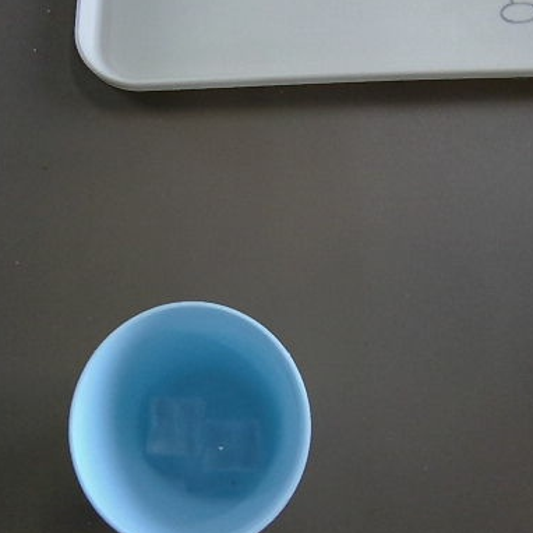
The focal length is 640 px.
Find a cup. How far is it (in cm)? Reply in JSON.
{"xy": [193, 423], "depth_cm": 27.5}
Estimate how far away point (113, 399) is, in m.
0.237
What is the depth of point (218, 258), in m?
0.304
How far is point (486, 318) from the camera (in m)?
0.287
